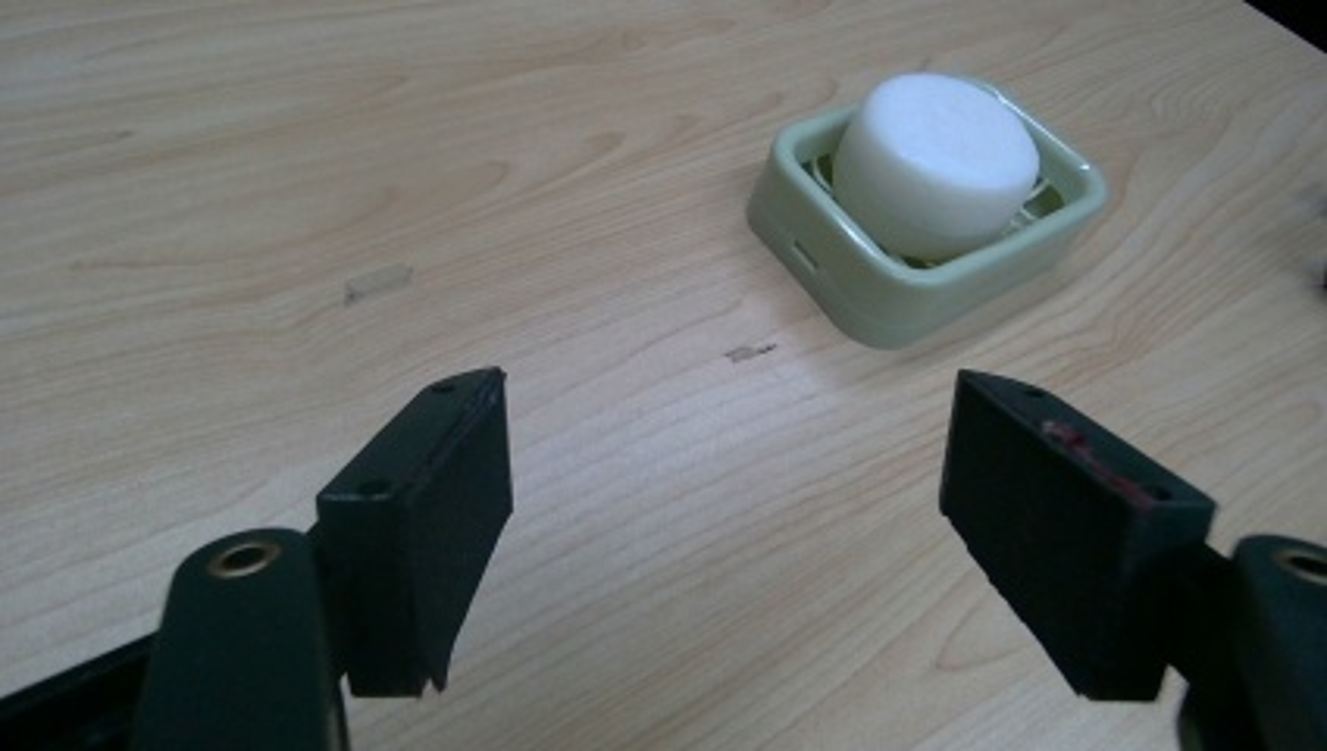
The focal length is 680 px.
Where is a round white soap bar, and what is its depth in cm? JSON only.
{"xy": [937, 164], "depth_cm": 21.9}
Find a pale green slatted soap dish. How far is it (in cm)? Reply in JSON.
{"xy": [887, 295], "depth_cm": 22.2}
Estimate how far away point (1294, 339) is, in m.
0.276
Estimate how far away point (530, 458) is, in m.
0.198
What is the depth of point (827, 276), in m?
0.237
